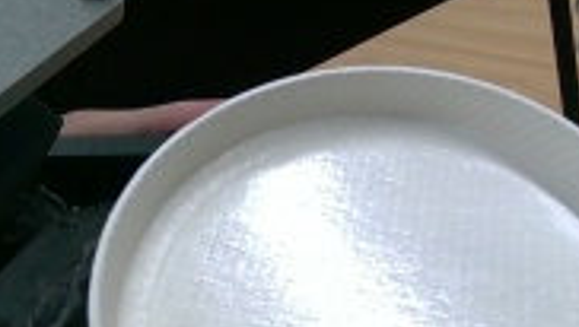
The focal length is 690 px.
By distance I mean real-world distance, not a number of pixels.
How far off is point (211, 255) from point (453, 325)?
1.07 inches

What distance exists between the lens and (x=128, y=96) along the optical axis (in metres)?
1.220

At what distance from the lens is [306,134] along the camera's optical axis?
3.42 inches

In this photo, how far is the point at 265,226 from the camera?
79 millimetres

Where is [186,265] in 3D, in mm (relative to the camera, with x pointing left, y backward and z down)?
(11, -76, 11)

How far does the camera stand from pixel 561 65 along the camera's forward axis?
227 mm

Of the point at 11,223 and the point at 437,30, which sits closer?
the point at 11,223

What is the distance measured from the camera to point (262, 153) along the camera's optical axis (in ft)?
0.280

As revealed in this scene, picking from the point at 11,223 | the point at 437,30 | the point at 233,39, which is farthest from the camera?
the point at 233,39

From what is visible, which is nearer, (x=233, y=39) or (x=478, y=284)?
(x=478, y=284)

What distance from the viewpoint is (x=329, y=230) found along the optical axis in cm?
7.9

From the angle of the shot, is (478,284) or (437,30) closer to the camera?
(478,284)

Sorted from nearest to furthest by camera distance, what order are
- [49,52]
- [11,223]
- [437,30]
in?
[49,52] < [11,223] < [437,30]

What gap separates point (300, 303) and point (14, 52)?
0.050 meters

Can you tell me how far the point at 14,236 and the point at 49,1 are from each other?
1.80 inches

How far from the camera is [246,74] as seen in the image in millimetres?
1302

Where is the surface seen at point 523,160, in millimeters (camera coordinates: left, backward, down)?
(-28, -84, 0)

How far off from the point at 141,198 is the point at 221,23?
1.209 m

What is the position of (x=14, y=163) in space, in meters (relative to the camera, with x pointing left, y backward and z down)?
(0.045, -0.114, 0.000)

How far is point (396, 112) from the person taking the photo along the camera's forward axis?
0.088 meters

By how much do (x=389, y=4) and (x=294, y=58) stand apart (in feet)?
0.760

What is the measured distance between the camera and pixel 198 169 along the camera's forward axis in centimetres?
8.3
